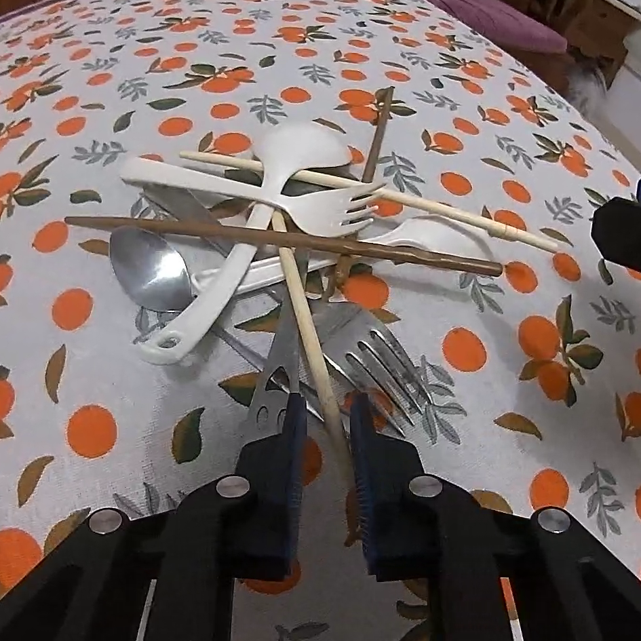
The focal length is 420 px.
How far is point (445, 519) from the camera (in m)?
0.069
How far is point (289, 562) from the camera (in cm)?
6.6
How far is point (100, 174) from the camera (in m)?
0.203
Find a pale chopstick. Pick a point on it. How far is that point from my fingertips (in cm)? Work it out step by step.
Where the fingertips would meet: pixel (328, 411), depth ≈ 13.1 cm
Pale chopstick: pixel (316, 363), depth ≈ 14.1 cm
Forward = object depth - fingertip depth = 14.1 - 13.1 = 1.0 cm
Right of the fingertips ≈ -0.4 cm
Down from the fingertips ≈ -1.4 cm
Straight-line distance = √(forward² + right² + down²) = √(1.0² + (-0.4)² + (-1.4)²) = 1.8 cm
